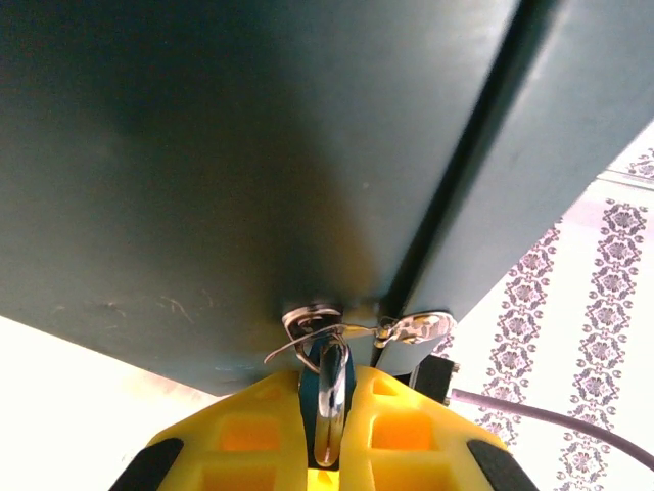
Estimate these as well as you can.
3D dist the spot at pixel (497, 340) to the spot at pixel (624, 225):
0.311 metres
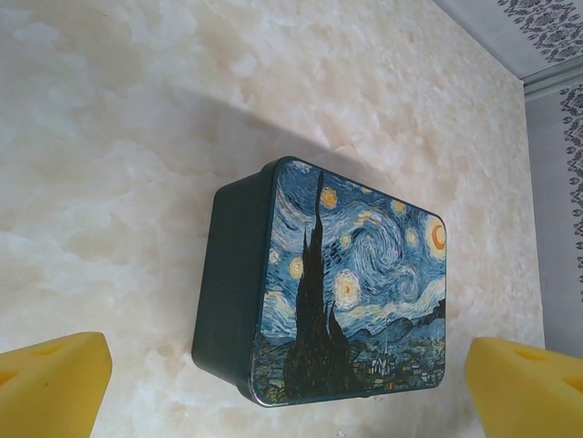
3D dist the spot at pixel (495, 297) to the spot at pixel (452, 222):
0.144 metres
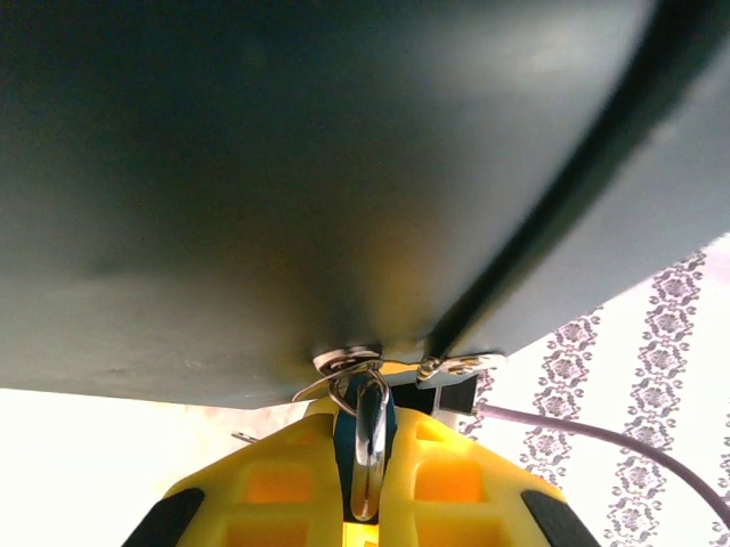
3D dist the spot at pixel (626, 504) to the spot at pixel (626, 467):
0.050 metres
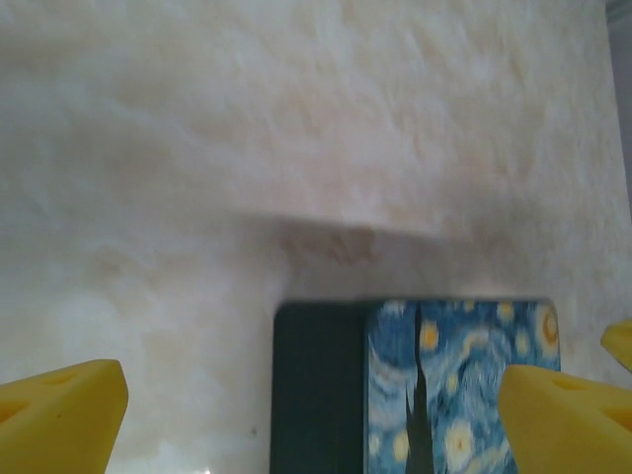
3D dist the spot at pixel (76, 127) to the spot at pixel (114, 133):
0.015 metres
